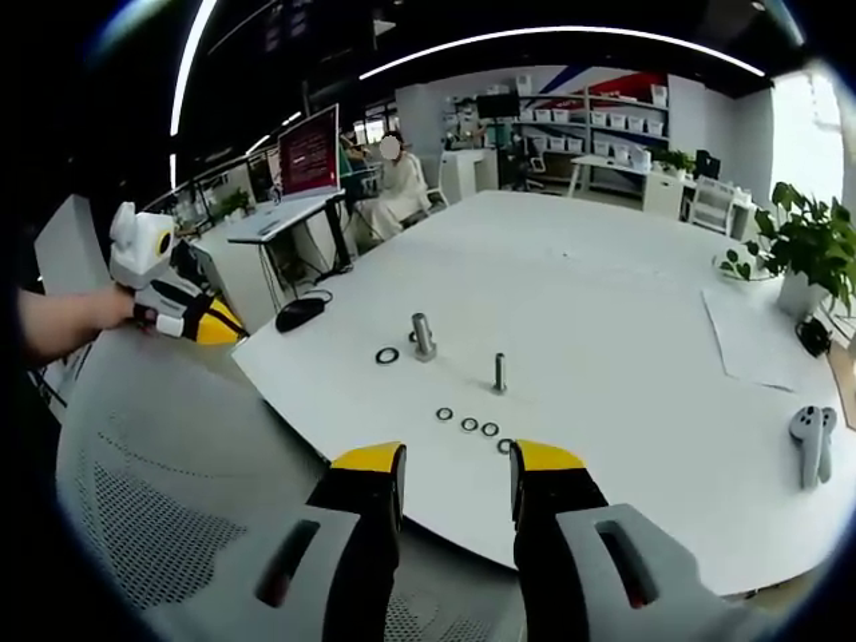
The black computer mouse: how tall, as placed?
2.5 cm
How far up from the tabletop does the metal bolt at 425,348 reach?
6.4 cm
